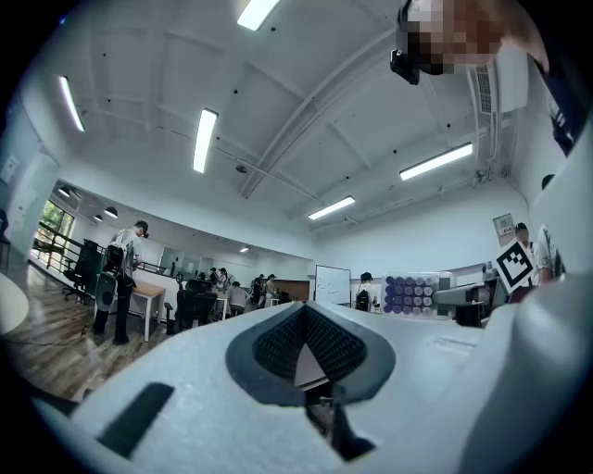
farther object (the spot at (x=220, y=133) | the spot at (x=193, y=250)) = the spot at (x=193, y=250)
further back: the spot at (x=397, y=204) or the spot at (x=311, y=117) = the spot at (x=397, y=204)
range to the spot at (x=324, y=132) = 1.97 m
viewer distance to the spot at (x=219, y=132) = 2.04 m
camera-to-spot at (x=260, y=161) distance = 2.50 m
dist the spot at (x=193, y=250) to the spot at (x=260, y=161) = 4.78 m
